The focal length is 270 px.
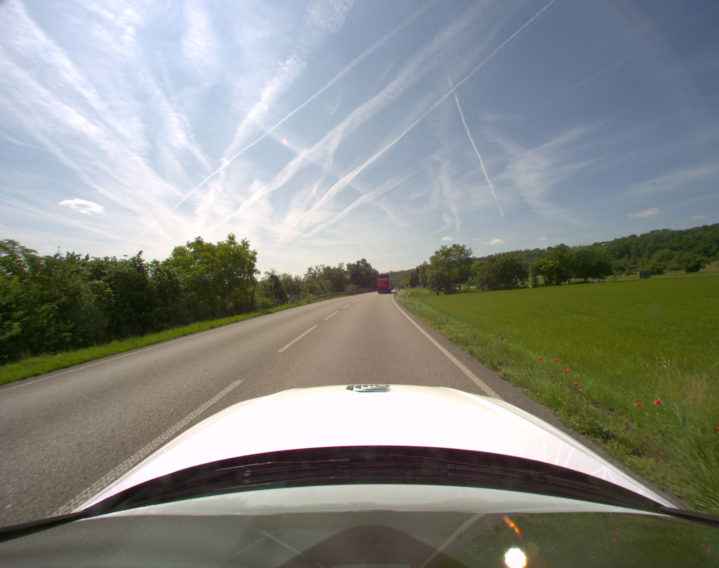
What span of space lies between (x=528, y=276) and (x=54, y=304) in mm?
76719

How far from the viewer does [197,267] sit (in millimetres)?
16315

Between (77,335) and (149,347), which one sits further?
(77,335)

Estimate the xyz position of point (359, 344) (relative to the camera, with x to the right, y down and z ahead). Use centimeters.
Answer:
(-13, 157, 695)

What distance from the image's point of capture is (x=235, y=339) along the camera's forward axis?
7.96 m

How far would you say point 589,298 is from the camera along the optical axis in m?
25.5

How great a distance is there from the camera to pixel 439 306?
3167 cm

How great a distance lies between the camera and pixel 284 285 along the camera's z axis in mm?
31305

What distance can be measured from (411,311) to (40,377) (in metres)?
13.0

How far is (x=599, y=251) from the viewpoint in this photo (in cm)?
6462

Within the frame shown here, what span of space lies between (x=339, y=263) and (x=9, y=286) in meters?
51.9

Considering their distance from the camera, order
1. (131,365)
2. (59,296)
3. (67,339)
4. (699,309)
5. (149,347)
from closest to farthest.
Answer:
(131,365)
(149,347)
(67,339)
(59,296)
(699,309)

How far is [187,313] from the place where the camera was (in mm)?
14048

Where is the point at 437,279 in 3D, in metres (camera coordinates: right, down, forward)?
(19.14, -0.84, 70.08)

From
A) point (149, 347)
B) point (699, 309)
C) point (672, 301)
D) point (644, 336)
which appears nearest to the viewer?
point (149, 347)

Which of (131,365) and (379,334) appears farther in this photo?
(379,334)

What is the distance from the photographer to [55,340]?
25.3ft

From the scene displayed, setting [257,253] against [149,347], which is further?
[257,253]

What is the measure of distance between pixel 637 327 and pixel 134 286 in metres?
21.2

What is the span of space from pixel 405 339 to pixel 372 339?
908 mm

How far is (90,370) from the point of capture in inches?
206

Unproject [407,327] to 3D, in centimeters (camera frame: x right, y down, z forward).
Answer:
(151, 157, 955)

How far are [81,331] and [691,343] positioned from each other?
64.0ft
